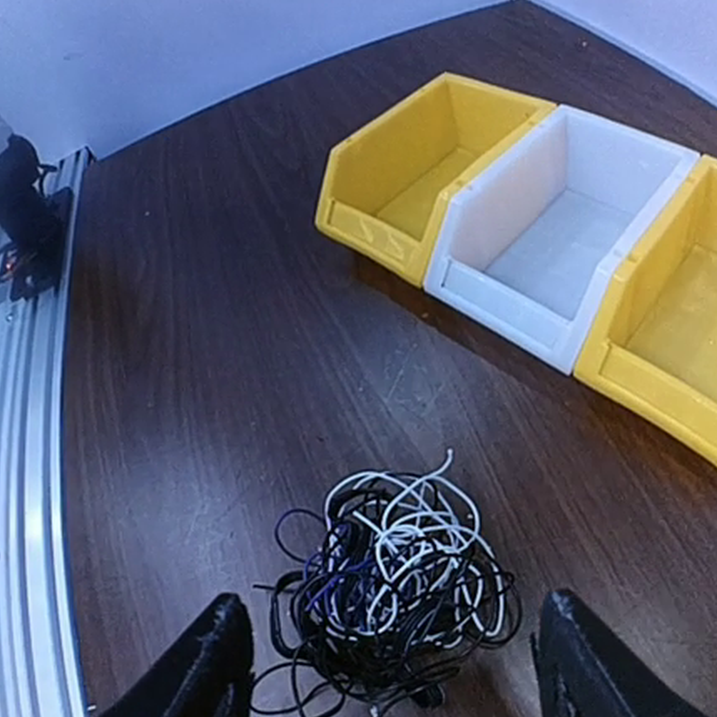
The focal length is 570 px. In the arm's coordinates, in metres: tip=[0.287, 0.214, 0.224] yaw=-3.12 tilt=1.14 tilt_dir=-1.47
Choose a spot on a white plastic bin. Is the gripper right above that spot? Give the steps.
White plastic bin: at (535, 239)
Going straight down, the gripper lands at: (467, 691)
Gap right in the image ≈ 0.082 m
Gap up in the image ≈ 0.312 m
Image right, in the arm's axes = (cos(yaw), sin(yaw)) = (cos(-3.12), sin(-3.12)) = (-1.000, -0.022)
Image up, in the arm's axes = (-sin(yaw), cos(yaw)) = (0.022, -1.000)
Move = gap right × image right + gap up × image up = 0.082 × (-1.000, -0.022) + 0.312 × (0.022, -1.000) = (-0.075, -0.314) m
New position = tip + move = (0.287, 0.214) + (-0.075, -0.314) = (0.212, -0.100) m
Distance to move = √((-0.075)² + (-0.314)²) = 0.323 m
Lined up (within 0.02 m)? 0.323 ≥ 0.02, so no
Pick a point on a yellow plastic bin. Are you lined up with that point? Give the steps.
Yellow plastic bin: at (702, 341)
Going straight down, the gripper lands at: (467, 691)
Gap right in the image ≈ 0.178 m
Gap up in the image ≈ 0.194 m
Image right, in the arm's axes = (cos(yaw), sin(yaw)) = (cos(-3.12), sin(-3.12)) = (-1.000, -0.022)
Image up, in the arm's axes = (-sin(yaw), cos(yaw)) = (0.022, -1.000)
Move = gap right × image right + gap up × image up = 0.178 × (-1.000, -0.022) + 0.194 × (0.022, -1.000) = (-0.174, -0.198) m
New position = tip + move = (0.287, 0.214) + (-0.174, -0.198) = (0.113, 0.016) m
Distance to move = √((-0.174)² + (-0.198)²) = 0.264 m
Lined up (within 0.02 m)? 0.264 ≥ 0.02, so no
